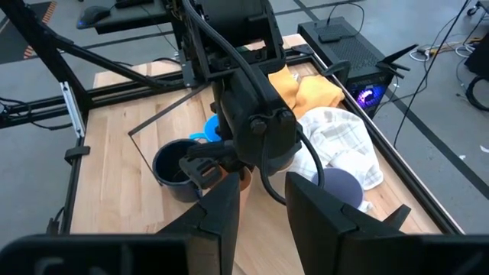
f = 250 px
axial distance tip to the purple cup near [341, 184]: 24.5 cm.
gripper-frame vertical shift to the purple cup near [341, 184]: Down: 14.7 cm.
the purple cup near [341, 184] L/R: Right.
